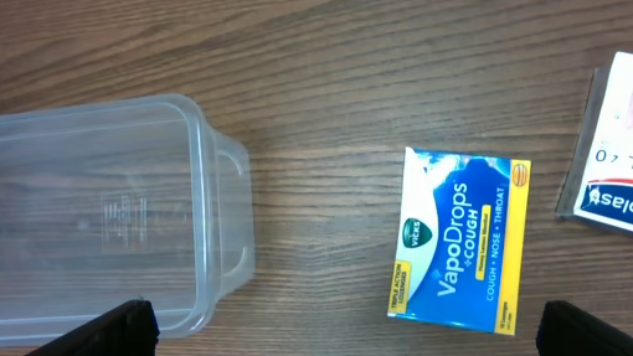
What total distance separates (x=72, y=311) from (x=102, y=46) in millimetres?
227

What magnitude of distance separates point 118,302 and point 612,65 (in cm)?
39.8

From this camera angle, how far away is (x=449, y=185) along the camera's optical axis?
25.8cm

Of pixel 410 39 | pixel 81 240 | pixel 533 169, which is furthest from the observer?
pixel 81 240

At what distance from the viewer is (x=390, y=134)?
0.30 meters

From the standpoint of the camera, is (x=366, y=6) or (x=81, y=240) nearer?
(x=366, y=6)

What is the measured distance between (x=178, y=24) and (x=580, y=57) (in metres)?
0.32

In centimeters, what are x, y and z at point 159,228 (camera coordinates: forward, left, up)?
(33.4, 12.6, -4.1)

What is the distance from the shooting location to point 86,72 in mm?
362

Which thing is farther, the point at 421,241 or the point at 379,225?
the point at 379,225

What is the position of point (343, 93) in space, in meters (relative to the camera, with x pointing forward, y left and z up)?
(0.310, -0.021, 0.065)

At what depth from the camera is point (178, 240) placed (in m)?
0.33

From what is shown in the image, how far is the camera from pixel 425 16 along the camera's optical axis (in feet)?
0.99

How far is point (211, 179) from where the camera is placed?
23.0 cm

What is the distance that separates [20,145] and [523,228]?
16.35 inches

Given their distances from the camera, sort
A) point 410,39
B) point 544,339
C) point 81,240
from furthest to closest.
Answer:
1. point 81,240
2. point 410,39
3. point 544,339

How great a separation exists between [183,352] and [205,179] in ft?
0.56

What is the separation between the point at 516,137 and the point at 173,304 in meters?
0.29

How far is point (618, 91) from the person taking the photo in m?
0.24

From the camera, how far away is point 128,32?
356 millimetres

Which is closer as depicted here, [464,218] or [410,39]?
[464,218]

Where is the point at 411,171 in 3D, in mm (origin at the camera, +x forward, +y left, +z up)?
(265, -63, 4)

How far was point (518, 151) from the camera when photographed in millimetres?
278
